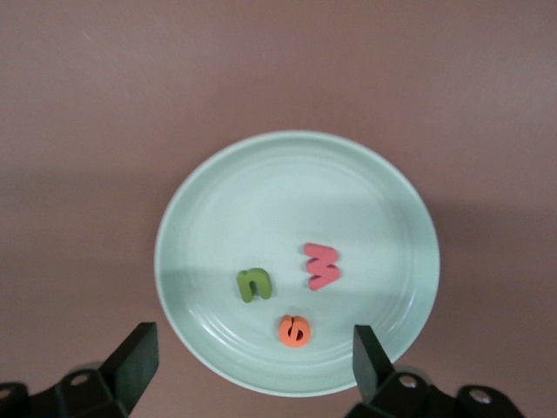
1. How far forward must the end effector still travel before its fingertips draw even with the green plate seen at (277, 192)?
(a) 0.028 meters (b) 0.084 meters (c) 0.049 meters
(b)
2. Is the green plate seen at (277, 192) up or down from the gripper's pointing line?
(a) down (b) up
(b)
